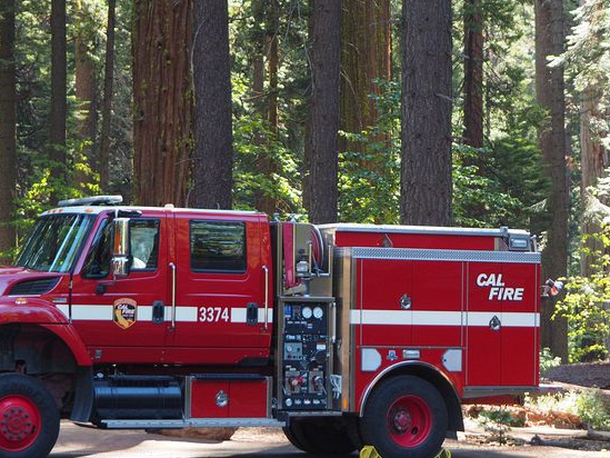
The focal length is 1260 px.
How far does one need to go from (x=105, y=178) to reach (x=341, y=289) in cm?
1980

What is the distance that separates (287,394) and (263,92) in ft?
80.4

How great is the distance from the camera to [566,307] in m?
33.8

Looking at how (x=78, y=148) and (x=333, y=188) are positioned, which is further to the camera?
(x=78, y=148)

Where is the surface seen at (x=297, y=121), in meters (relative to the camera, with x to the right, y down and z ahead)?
(-0.24, -3.32, 39.05)

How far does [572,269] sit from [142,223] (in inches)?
1742

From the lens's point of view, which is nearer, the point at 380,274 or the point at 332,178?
the point at 380,274

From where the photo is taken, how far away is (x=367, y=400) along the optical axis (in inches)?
584

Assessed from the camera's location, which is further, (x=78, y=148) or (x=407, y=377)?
(x=78, y=148)

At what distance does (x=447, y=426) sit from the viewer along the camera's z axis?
15235mm

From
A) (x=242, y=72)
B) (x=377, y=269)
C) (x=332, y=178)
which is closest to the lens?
(x=377, y=269)

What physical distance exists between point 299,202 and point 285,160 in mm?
2282

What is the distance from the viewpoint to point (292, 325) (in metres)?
14.6

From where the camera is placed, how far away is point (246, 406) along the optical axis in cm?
1431

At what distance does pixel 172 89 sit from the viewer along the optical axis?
18.5m

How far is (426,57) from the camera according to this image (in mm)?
17774

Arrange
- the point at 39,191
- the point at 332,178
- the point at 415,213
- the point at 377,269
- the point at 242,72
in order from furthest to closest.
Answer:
the point at 242,72 → the point at 39,191 → the point at 332,178 → the point at 415,213 → the point at 377,269

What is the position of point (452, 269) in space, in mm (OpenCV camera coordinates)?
(1783, 490, 15239)

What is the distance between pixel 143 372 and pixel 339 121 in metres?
12.5

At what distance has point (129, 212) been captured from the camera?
1405cm

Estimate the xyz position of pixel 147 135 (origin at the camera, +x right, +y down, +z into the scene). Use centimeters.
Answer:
(-234, -139, 1861)

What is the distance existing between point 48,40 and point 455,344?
3094 centimetres

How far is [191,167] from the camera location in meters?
18.4
